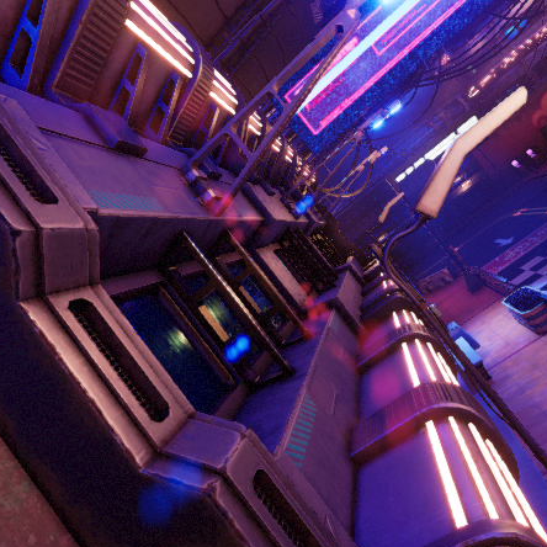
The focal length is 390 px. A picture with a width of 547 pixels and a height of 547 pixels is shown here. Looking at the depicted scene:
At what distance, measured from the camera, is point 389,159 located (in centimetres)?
4162

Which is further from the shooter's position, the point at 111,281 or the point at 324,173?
the point at 324,173

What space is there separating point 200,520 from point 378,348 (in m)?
3.76

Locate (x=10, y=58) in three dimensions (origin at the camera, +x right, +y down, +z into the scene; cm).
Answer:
(-181, -148, 270)

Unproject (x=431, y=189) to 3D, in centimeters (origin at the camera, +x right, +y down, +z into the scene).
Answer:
(146, -78, 362)

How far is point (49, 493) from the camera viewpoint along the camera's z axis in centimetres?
136

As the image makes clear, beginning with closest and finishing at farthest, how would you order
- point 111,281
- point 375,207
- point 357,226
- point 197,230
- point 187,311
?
point 111,281, point 187,311, point 197,230, point 357,226, point 375,207

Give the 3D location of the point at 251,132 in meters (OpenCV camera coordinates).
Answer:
(-0.40, -2.65, 7.33)

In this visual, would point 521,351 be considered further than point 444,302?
No

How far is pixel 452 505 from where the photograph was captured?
1915 mm

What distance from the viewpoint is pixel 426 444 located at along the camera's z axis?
253 centimetres

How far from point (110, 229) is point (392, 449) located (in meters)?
2.40

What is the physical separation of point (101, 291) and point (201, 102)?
13.5 ft

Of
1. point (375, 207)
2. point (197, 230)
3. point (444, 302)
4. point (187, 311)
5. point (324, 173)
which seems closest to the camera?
point (187, 311)

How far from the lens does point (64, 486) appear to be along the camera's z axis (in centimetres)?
134

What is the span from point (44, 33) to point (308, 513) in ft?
10.7

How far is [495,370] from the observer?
12.2 meters

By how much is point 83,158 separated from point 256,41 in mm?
11114

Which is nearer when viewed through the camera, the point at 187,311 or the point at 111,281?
the point at 111,281

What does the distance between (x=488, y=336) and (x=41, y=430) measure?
15879mm

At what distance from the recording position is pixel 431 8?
19161mm

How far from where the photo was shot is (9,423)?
1361 mm

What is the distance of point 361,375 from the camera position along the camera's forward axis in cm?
458
